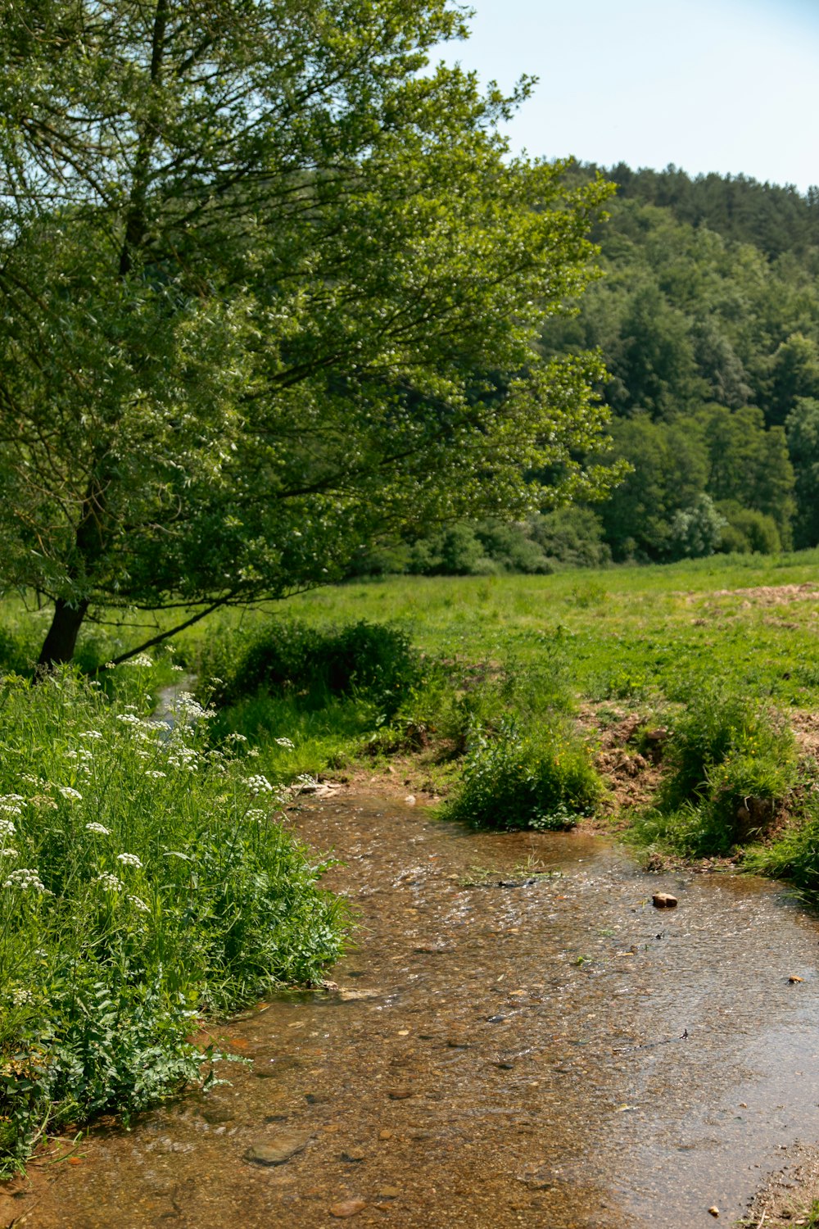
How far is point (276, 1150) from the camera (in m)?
4.273
